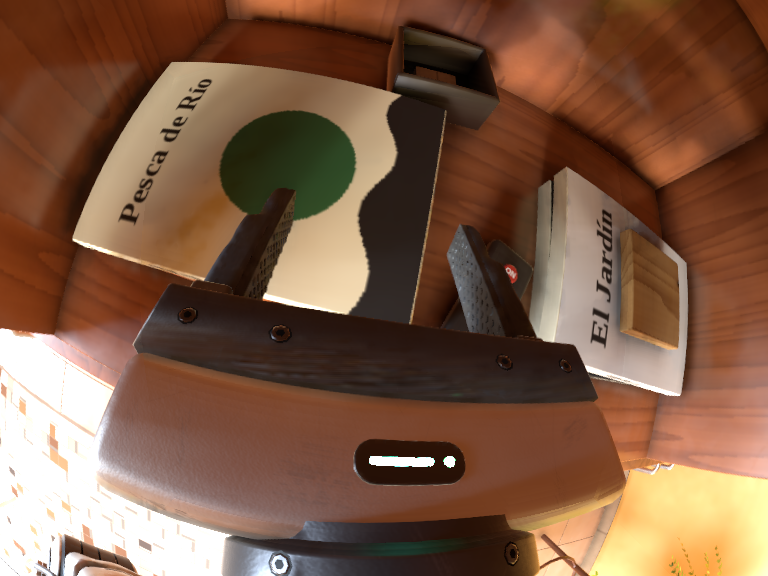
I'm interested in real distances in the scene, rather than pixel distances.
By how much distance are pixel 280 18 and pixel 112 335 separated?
389 millimetres

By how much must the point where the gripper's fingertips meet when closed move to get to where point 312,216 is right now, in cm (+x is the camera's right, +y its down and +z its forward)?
(-4.2, -1.4, 4.4)

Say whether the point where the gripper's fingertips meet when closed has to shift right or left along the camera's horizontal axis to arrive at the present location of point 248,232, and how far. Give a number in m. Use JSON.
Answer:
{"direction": "left", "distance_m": 0.044}

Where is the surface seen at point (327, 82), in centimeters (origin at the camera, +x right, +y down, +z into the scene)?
(-4.7, -17.0, 21.6)

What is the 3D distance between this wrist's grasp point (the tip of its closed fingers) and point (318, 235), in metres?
0.057

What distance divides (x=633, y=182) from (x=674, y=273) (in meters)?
0.185

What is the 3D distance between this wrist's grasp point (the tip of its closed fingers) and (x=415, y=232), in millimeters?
62

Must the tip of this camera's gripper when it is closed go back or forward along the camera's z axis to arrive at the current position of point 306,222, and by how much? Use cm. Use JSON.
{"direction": "forward", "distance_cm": 4.2}

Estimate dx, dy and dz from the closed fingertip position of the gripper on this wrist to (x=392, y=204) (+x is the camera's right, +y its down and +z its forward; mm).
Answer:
(10, -25, 56)

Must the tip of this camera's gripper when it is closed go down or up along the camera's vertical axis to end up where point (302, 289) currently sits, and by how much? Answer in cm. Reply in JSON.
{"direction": "down", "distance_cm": 3.3}

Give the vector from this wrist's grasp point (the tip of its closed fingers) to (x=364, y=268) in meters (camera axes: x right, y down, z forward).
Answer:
(-0.008, 0.020, 0.044)

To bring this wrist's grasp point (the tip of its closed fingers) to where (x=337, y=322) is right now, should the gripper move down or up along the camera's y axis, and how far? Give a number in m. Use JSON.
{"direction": "down", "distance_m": 0.039}

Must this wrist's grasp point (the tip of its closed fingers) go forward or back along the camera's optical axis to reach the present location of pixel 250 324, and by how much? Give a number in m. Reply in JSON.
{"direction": "back", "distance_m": 0.091}

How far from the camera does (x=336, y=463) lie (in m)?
0.042

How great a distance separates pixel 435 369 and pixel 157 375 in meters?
0.054

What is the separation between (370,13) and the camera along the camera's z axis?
250 mm

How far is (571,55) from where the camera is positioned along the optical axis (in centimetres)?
22.9

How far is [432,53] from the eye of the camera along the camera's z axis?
268 millimetres

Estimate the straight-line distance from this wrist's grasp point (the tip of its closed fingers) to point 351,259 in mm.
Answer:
49

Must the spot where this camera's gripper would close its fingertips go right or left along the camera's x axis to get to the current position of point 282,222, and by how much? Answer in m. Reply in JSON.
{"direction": "left", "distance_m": 0.037}
